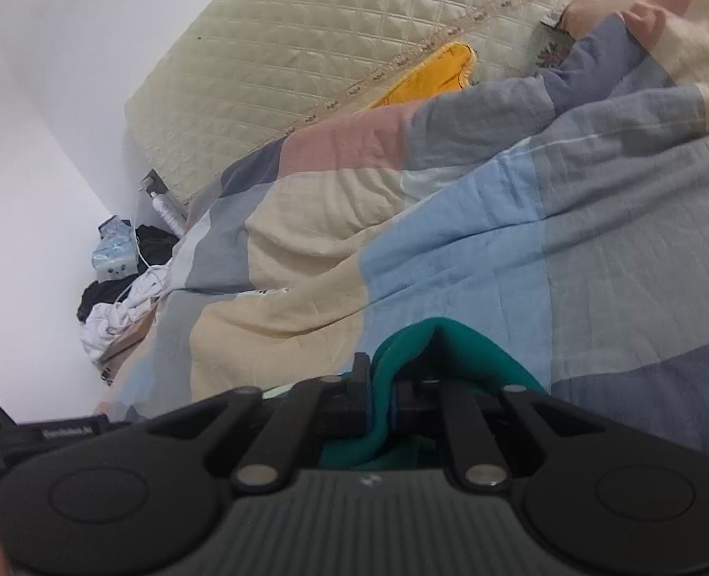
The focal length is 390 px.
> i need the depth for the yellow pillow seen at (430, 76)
56.4 cm
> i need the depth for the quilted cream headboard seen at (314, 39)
64.3 cm
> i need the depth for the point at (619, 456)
5.2 cm
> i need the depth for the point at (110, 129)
102.4 cm
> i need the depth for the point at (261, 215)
52.6 cm
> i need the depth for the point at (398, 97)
58.9 cm
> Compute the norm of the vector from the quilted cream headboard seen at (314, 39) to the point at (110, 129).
82.7 cm
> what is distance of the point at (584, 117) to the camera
26.0 cm
